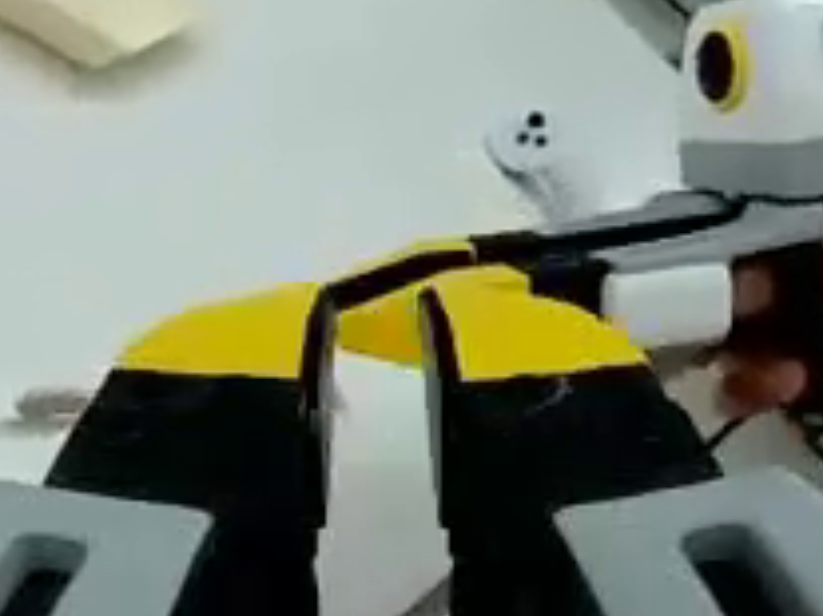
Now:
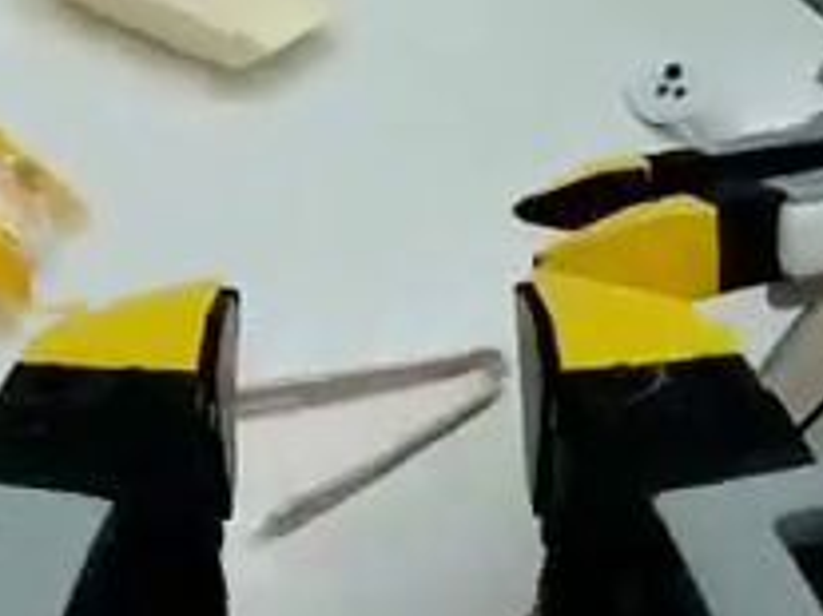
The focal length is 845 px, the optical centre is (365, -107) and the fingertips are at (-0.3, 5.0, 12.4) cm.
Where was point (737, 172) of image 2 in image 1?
[565, 248]
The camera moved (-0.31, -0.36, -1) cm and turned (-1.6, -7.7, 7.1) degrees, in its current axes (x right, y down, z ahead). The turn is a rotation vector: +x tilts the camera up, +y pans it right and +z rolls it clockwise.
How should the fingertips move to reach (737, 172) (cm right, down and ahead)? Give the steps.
Match in image 1: (565, 248)
Lens distortion: too large to triangulate
Depth by eye ≈ 25.5 cm
Right of the camera ≈ 12.6 cm
Down from the camera ≈ 9.4 cm
From the fingertips = (right, down, depth) − fingertips = (12.6, 9.4, 25.5) − (-0.3, 5.0, 12.4) = (12.9, 4.4, 13.1) cm
Between the fingers? no
